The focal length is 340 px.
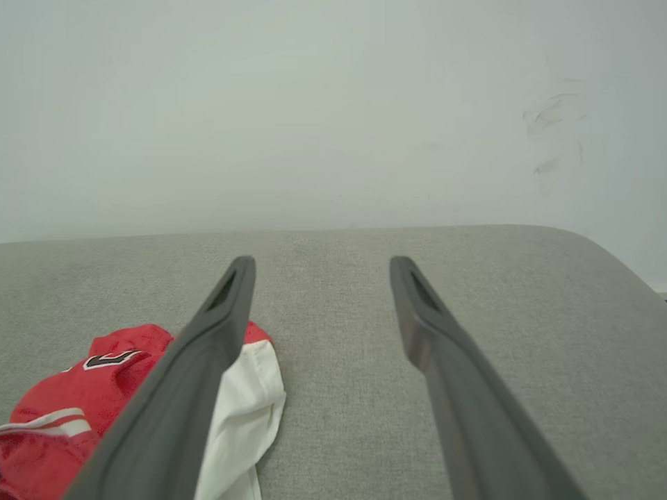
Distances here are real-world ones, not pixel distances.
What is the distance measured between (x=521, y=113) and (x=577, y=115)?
94mm

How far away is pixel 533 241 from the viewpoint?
1.522 ft

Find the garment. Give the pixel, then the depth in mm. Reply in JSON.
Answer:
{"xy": [83, 403], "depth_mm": 209}

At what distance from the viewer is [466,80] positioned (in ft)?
1.803

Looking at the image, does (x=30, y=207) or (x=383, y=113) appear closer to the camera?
(x=383, y=113)

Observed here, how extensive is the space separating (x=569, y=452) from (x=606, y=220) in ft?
2.027

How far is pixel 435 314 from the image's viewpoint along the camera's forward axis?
0.275ft

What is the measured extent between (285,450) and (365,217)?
1.656ft

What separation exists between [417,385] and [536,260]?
9.86 inches

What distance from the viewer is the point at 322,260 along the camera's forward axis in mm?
425

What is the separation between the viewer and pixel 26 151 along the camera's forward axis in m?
0.630

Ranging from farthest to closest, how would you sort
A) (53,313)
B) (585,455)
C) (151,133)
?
1. (151,133)
2. (53,313)
3. (585,455)

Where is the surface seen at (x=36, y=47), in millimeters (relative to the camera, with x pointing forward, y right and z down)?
(532, -510, -348)

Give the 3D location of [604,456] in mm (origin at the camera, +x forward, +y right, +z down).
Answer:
(227, 182, 139)

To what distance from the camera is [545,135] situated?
59.1 cm

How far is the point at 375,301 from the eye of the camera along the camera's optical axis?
0.356 m

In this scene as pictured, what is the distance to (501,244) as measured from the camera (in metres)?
0.456
